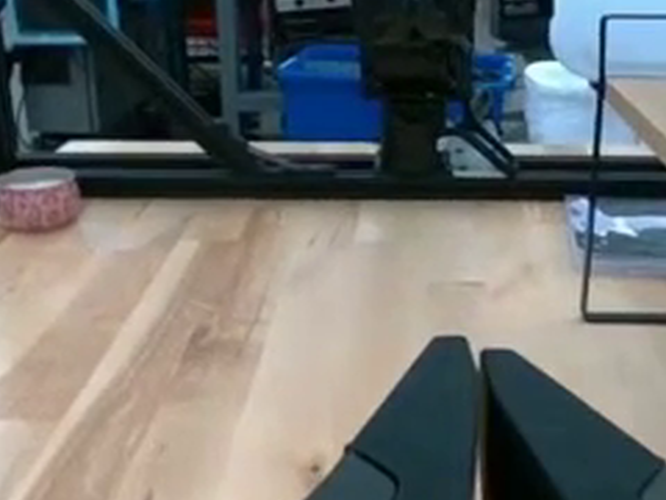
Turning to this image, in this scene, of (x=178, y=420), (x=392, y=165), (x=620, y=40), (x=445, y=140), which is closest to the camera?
(x=178, y=420)

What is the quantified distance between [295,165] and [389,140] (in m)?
0.09

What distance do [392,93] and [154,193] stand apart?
22.0 centimetres

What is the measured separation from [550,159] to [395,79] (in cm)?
17.1

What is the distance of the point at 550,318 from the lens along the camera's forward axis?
545 mm

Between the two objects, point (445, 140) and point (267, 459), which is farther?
point (445, 140)

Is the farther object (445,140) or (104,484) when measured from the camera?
(445,140)

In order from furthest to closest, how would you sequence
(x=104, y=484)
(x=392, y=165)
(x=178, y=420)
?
1. (x=392, y=165)
2. (x=178, y=420)
3. (x=104, y=484)

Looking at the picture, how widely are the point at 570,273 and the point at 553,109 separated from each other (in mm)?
1400

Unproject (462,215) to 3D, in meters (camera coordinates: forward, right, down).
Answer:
(0.719, 0.105, -0.028)

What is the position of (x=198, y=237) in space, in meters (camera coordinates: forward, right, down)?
(0.684, -0.099, -0.010)

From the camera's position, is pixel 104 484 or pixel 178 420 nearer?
pixel 104 484

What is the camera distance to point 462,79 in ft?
2.37

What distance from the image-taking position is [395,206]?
2.440ft

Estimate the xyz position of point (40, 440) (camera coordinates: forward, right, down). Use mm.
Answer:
(439, -138, 90)

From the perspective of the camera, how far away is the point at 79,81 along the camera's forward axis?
278.5cm

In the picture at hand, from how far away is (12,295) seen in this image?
1.951ft

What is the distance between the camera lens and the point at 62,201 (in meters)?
0.71

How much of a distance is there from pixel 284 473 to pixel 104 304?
0.717 ft

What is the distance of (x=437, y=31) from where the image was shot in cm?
56.5

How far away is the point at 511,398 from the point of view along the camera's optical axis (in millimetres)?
88

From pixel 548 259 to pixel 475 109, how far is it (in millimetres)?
227

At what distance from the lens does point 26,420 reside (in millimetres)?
456
